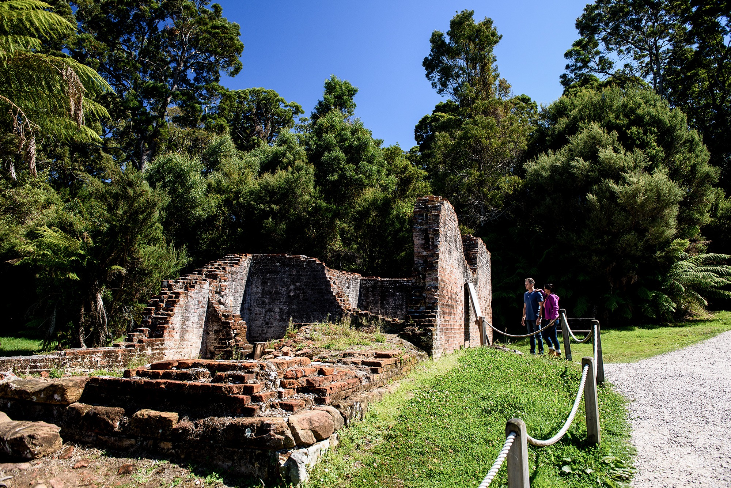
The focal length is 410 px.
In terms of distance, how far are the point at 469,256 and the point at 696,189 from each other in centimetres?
1093

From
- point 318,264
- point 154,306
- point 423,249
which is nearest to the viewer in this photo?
point 423,249

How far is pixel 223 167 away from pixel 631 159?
1987 centimetres

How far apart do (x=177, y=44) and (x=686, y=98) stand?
107 feet

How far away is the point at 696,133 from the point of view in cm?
1705

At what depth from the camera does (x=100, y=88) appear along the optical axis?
10281 mm

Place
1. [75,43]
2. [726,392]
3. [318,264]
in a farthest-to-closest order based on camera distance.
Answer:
[75,43]
[318,264]
[726,392]

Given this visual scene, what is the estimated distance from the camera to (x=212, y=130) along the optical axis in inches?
1171

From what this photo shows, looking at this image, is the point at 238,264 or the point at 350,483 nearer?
the point at 350,483

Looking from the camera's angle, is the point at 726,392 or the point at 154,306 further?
the point at 154,306

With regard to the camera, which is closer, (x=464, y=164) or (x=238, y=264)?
(x=238, y=264)

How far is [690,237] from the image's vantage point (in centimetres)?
1628

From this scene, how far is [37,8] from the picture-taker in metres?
8.45

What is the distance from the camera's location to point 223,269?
43.1ft

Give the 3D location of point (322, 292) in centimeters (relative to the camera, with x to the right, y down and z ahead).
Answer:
(-136, 156, 1296)

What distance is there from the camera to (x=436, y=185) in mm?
21328

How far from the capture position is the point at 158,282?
574 inches

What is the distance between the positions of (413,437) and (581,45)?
2783 cm

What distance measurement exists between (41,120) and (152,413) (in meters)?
8.76

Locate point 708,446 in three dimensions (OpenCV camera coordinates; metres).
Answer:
(3.41, 2.02, 4.05)

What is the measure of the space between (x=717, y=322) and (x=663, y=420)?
40.9ft

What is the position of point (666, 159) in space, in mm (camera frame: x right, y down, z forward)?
(12379, -3453, 16703)

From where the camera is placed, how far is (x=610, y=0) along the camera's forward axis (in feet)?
74.5
